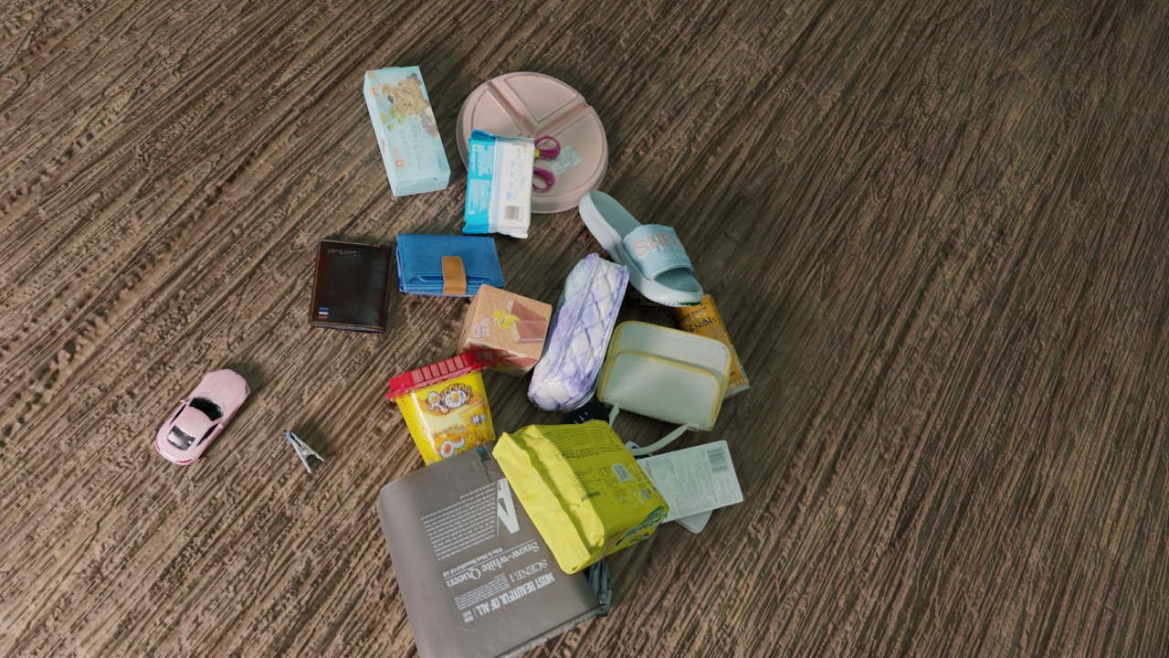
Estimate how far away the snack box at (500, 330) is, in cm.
107.0
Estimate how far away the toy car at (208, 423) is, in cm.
96.1
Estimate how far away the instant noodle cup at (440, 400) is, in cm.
101.4
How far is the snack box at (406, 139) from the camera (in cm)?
114.1
